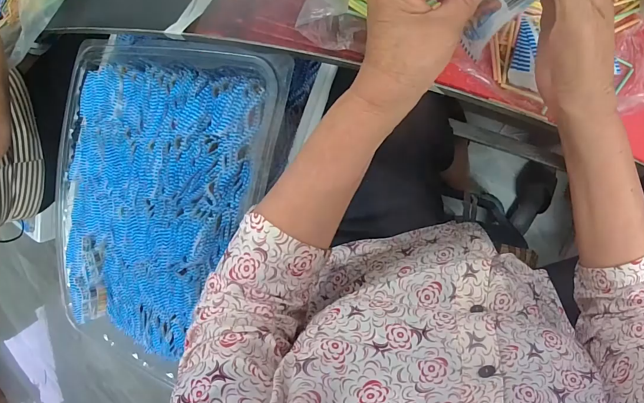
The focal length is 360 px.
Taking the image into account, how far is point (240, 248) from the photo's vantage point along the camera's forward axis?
285 millimetres

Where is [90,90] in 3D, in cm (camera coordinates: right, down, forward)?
(-33.7, -15.3, 42.3)

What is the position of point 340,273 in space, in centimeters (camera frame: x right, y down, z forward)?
(2.0, 8.3, 41.6)

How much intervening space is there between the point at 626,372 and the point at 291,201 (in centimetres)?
29.0

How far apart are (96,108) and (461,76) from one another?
467mm

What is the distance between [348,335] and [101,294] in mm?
438

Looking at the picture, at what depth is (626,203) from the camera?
0.191 m

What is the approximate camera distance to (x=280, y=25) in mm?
337

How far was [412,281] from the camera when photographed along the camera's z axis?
1.042 feet

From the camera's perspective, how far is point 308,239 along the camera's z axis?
27.9cm

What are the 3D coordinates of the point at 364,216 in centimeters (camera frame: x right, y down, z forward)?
(5.1, 1.8, 43.7)

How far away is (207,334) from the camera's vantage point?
256 millimetres

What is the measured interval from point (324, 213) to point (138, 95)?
0.318 m

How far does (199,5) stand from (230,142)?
0.535ft

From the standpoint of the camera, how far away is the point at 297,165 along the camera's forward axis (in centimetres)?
27.2

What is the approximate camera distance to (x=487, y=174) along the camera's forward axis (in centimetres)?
91.4

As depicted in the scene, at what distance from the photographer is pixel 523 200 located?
85.9cm
